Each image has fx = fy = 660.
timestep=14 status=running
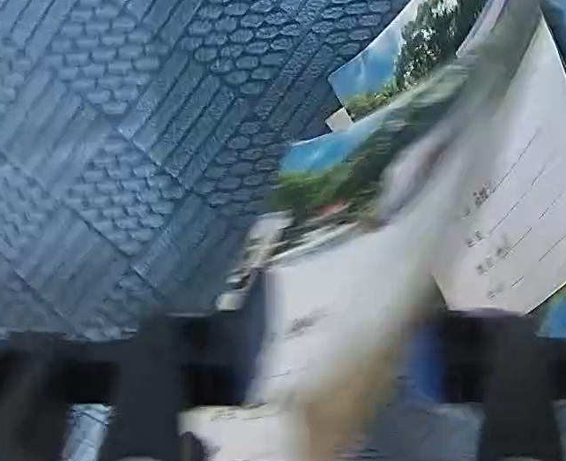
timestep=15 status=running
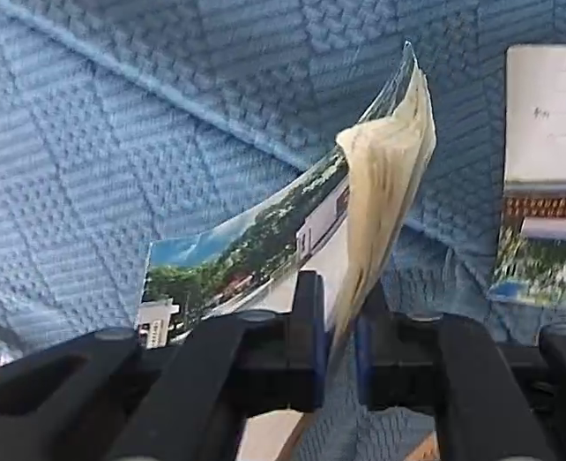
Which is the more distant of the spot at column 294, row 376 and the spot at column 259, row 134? the spot at column 259, row 134
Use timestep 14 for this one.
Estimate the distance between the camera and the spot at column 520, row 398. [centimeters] approx. 7.3 centimeters
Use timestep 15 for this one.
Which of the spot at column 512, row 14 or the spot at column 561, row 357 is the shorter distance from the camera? the spot at column 561, row 357
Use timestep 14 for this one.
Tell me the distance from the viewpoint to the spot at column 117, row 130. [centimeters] approx. 39.0 centimeters
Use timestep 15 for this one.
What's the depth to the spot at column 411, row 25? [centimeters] approx. 40.9 centimeters
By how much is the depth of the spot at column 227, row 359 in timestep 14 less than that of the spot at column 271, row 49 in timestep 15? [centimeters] 31.2 centimeters
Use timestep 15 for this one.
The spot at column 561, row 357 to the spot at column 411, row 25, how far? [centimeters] approx. 36.4 centimeters
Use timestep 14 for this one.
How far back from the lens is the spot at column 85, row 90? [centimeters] approx. 37.8 centimeters
